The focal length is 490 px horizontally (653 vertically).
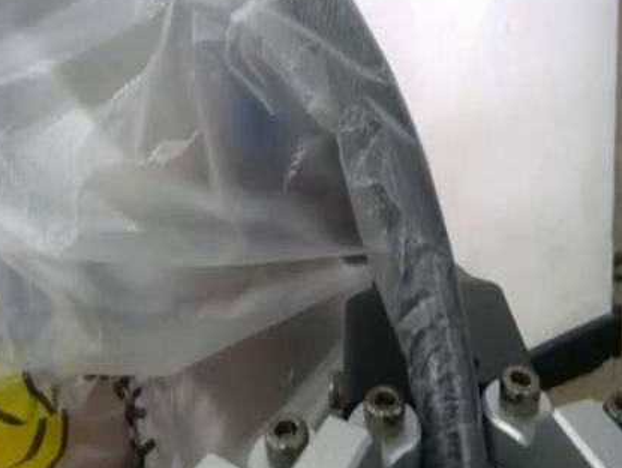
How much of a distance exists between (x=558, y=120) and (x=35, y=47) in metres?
0.454

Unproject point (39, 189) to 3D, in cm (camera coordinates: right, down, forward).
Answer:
(-6.8, -0.8, 13.1)

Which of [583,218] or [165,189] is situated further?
[583,218]

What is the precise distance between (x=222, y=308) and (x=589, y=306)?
528 millimetres

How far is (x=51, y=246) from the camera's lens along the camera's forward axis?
13.1 centimetres

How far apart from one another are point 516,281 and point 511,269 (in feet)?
0.045

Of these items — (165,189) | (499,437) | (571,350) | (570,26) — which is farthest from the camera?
(571,350)

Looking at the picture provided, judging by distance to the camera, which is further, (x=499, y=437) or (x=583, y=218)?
(x=583, y=218)

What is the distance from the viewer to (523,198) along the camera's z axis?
0.477 m

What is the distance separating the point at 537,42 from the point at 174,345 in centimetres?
41.2

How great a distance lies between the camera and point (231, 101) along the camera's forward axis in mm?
114

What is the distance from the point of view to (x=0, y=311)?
146 millimetres

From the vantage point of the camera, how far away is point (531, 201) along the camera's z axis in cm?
48.0

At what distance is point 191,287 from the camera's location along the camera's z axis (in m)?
0.132

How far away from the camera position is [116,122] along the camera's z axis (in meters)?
0.124

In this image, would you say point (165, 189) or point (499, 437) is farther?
point (165, 189)

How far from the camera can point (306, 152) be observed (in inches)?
4.51

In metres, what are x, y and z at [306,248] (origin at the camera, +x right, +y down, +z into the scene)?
(-0.001, 0.003, 0.124)

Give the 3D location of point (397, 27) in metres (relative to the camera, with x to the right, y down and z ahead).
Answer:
(0.074, -0.130, 0.415)

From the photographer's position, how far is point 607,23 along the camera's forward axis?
0.437m

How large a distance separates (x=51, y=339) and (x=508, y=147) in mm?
420

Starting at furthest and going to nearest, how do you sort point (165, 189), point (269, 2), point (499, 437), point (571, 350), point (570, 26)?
point (571, 350), point (570, 26), point (165, 189), point (269, 2), point (499, 437)

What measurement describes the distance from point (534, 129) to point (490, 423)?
430 mm
